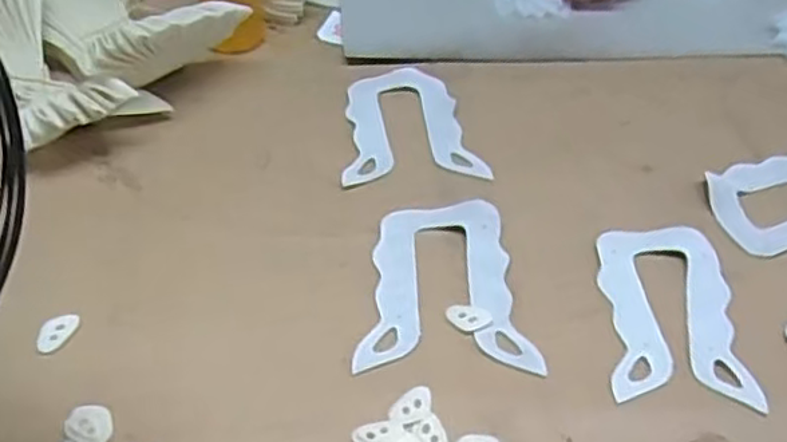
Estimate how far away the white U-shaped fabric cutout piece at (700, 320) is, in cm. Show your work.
Opposite edges: (618, 230), (619, 404)
Actual size: about 10.0 cm
Size in pixels = sqrt((619 - 618)^2 + (404 - 230)^2) = 174 px
Focal length: about 800 px
Distance from the camera = focal length * actual size / size in pixels = 800 * 10.0 / 174 = 46.0 cm
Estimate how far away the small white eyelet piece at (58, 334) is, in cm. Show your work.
Opposite edges: (75, 314), (39, 352)
Actual size: about 2.9 cm
Size in pixels = sqrt((75 - 39)^2 + (352 - 314)^2) = 52 px
Distance from the camera = focal length * actual size / size in pixels = 800 * 2.9 / 52 = 44.6 cm
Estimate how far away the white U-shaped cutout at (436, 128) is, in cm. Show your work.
Opposite edges: (340, 177), (494, 177)
Actual size: about 11.1 cm
Size in pixels = 494 - 340 = 154 px
Distance from the camera = focal length * actual size / size in pixels = 800 * 11.1 / 154 = 57.7 cm
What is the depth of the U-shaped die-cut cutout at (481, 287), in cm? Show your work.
Opposite edges: (351, 363), (546, 363)
Actual size: about 11.2 cm
Size in pixels = 546 - 351 = 195 px
Distance from the camera = focal length * actual size / size in pixels = 800 * 11.2 / 195 = 45.9 cm
